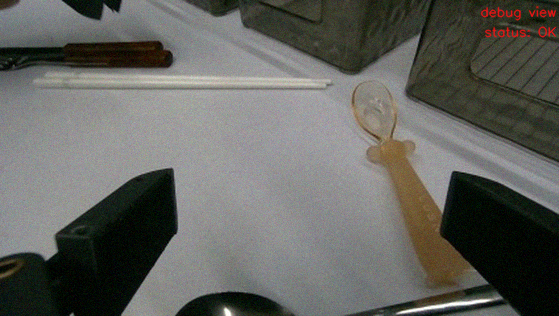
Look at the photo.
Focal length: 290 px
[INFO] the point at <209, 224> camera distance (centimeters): 14.7
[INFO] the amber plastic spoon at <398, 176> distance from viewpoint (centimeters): 15.1
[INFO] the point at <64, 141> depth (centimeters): 19.6
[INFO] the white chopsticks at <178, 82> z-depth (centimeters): 23.2
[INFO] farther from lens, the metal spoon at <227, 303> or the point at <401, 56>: point at <401, 56>
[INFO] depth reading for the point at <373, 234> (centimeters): 13.7
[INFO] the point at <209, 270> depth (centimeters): 13.1
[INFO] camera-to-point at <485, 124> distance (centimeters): 17.6
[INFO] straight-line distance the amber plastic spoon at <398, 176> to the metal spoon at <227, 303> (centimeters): 10.4
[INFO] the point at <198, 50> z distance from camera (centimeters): 27.1
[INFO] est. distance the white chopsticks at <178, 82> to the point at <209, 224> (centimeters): 13.6
